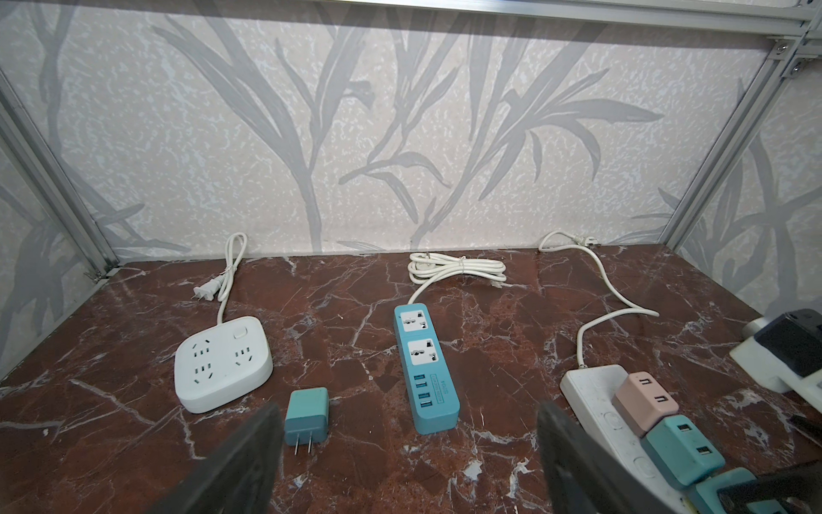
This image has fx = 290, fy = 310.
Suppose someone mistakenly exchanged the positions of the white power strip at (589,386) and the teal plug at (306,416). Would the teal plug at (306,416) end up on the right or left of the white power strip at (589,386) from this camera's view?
right

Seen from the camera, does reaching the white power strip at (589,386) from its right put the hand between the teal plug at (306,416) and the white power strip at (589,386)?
no

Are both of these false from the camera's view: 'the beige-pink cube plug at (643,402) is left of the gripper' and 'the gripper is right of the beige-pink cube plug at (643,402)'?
yes

